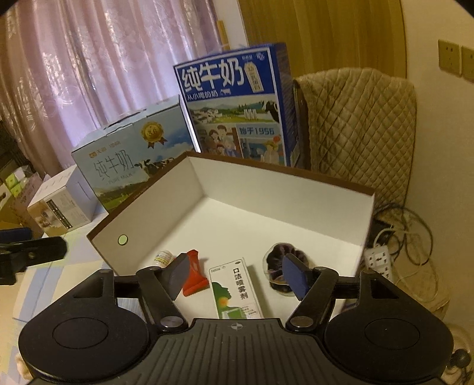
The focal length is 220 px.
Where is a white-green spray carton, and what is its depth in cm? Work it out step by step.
Pixel: (237, 292)
Edges: (214, 300), (253, 287)
Size in the image = sqrt((253 - 214)^2 + (300 - 287)^2) = 41 px
True size: about 5.3 cm
Distance from the camera = focal length * true size / size in the image = 220 * 5.3 / 41 = 28.4 cm
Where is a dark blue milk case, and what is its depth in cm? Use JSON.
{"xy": [237, 104], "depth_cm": 40.8}
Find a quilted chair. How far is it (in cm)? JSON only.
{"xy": [361, 127], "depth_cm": 50.9}
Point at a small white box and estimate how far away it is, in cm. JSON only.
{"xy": [59, 204], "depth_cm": 45.4}
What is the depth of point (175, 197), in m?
0.425
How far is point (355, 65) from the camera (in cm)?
45.2
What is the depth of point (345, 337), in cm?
4.7
